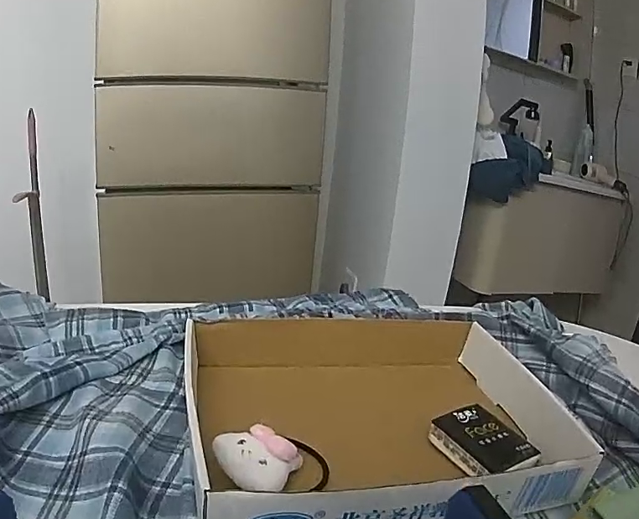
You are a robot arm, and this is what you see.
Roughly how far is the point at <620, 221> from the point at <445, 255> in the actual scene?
approx 0.82 meters
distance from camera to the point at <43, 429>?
Somewhere near 0.28 meters.
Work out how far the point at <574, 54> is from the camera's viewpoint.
Depth: 1.98 meters.
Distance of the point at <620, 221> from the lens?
Around 1.74 meters.
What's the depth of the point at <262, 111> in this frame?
Depth: 1.14 meters.
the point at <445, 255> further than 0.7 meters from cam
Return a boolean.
true
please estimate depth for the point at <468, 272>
About 1.65 meters.
